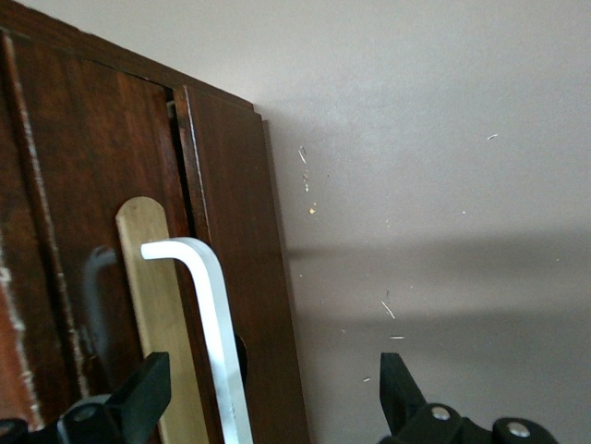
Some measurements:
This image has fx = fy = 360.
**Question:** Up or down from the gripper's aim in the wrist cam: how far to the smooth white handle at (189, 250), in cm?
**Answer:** It's 5.3 centimeters up.

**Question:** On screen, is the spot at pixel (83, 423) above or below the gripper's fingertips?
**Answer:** The spot at pixel (83, 423) appears below the gripper's fingertips in the picture.

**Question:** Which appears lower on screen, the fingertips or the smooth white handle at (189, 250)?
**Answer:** The fingertips are lower in the picture.

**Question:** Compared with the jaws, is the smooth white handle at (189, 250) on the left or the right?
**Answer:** Should be left.

